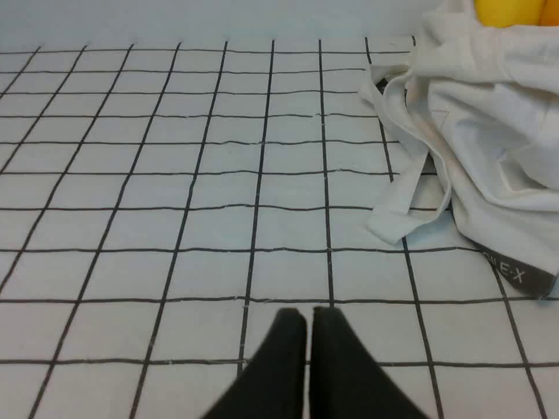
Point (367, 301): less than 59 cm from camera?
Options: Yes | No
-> Yes
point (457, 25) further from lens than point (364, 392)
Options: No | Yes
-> Yes
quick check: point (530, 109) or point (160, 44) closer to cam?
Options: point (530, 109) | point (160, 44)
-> point (530, 109)
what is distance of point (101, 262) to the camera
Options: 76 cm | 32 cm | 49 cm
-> 32 cm
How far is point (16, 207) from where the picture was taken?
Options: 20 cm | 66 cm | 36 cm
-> 36 cm
